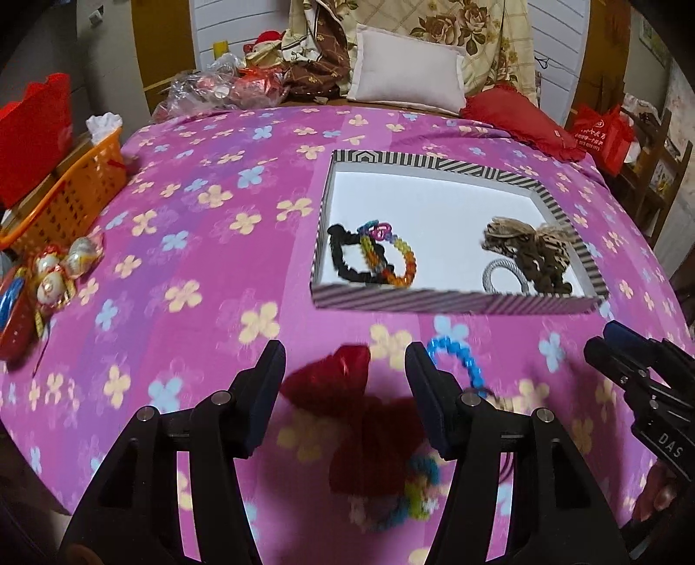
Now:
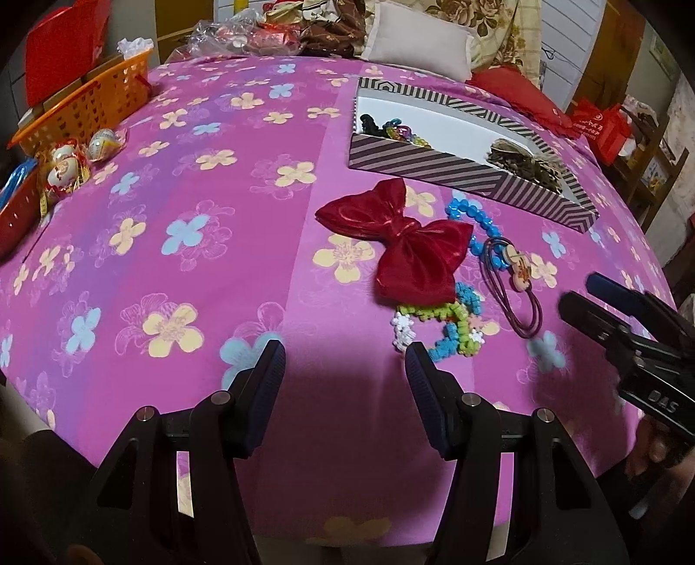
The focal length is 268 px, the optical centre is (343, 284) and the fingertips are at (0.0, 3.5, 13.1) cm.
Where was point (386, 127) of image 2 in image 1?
[360, 235]
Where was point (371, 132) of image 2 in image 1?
[340, 254]
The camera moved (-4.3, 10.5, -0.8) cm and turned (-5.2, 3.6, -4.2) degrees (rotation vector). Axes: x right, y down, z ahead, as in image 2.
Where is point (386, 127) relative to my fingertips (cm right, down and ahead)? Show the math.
In image 1: (360, 235)
Lens distortion: too large to triangulate
Estimated depth ~ 25.7 cm
Right of the camera ~ 4.8 cm
Down from the camera ~ -17.2 cm
From the fingertips = (right, down, depth) - fingertips = (4.8, -17.2, 25.7) - (0.0, 3.5, 13.1) = (4.8, -20.7, 12.6) cm
Would the fingertips close on that exact spot? no
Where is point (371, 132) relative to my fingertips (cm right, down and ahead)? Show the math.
In image 1: (340, 254)
Lens distortion: too large to triangulate
Estimated depth ~ 25.5 cm
Right of the camera ~ 3.0 cm
Down from the camera ~ -16.4 cm
From the fingertips = (right, down, depth) - fingertips = (3.0, -16.4, 25.5) - (0.0, 3.5, 13.1) = (3.0, -19.9, 12.4) cm
Would the fingertips close on that exact spot? no
